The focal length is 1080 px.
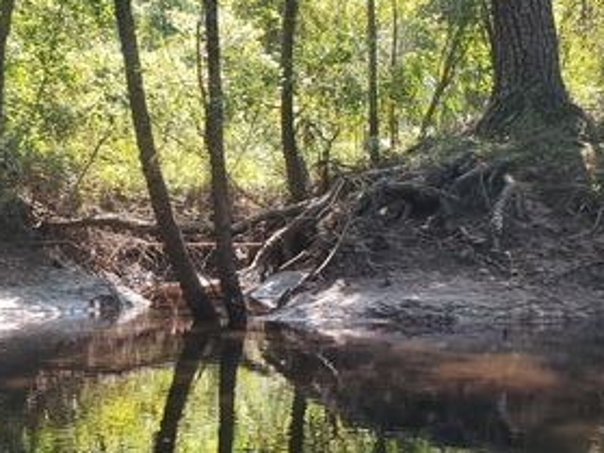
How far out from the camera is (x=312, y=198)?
18.9m

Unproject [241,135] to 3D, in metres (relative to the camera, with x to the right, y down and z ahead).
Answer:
(-1.29, -1.93, 23.00)

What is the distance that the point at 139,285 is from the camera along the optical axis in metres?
19.1

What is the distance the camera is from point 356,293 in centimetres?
1576

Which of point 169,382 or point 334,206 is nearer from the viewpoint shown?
point 169,382

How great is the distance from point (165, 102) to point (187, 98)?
399 millimetres

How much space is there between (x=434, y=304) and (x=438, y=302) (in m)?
0.09

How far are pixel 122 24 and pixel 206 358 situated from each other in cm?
446

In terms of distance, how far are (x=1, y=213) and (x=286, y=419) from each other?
1105 cm

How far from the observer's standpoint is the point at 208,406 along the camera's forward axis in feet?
30.7

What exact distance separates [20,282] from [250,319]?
436cm

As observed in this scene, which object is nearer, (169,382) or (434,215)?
(169,382)

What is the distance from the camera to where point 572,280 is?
1546 centimetres

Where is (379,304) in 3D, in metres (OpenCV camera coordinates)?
(1.08, 1.09, 15.13)

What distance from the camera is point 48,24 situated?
721 inches

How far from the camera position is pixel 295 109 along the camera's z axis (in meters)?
21.0

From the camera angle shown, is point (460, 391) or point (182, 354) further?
point (182, 354)

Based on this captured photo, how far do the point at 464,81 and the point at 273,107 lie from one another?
5.31m

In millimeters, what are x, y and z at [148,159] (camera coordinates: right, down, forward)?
(-1981, -864, 13900)

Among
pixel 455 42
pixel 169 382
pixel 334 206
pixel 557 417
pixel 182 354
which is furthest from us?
pixel 455 42

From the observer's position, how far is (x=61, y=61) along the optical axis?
1818cm

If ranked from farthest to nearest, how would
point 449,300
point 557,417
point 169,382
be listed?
1. point 449,300
2. point 169,382
3. point 557,417

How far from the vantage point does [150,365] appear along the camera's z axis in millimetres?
11715
